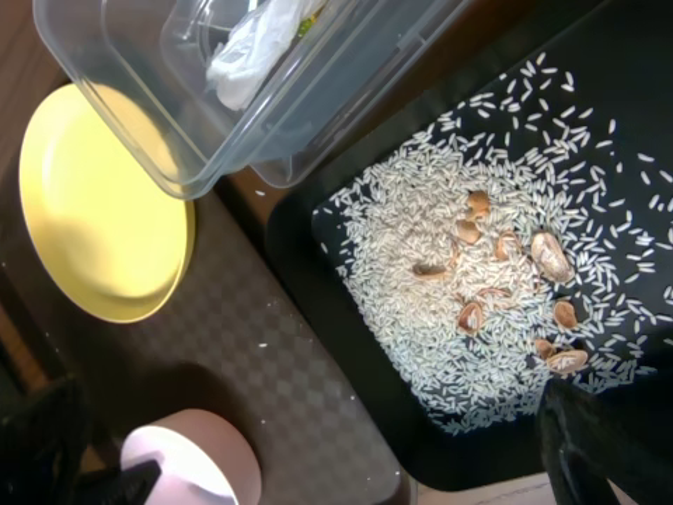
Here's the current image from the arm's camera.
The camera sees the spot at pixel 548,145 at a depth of twenty-three centimetres.
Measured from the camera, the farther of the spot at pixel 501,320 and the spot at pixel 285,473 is the spot at pixel 285,473.
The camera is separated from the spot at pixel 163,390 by thirty-nine centimetres.
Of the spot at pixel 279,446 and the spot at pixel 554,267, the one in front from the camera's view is the spot at pixel 554,267.
